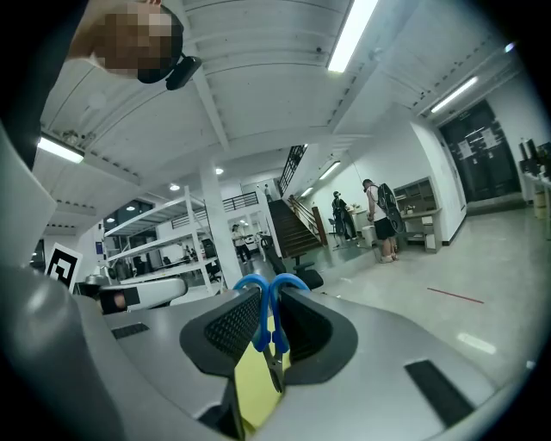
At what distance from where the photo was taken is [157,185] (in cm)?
180.2

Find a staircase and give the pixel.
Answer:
[298,227]

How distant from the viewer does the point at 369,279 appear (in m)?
1.611

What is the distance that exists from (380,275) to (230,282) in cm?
226.9

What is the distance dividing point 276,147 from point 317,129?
0.872 meters

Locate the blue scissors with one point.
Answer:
[269,311]

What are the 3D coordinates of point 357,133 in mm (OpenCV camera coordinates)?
(1761, -1897, 2124)

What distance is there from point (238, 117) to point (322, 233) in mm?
3366

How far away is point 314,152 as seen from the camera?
276.5 cm

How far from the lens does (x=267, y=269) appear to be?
122.80 inches

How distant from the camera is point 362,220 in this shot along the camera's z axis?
9.637 feet

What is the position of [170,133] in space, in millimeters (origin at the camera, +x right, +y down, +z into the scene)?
(-1393, -1200, 1256)

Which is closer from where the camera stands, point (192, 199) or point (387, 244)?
point (192, 199)

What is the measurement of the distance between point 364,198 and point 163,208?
13.607ft

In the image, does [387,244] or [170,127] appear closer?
[170,127]

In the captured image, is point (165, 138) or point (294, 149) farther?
point (294, 149)

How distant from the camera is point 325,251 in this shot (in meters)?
2.936

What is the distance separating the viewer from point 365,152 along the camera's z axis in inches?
99.96

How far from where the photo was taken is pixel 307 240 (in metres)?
4.038
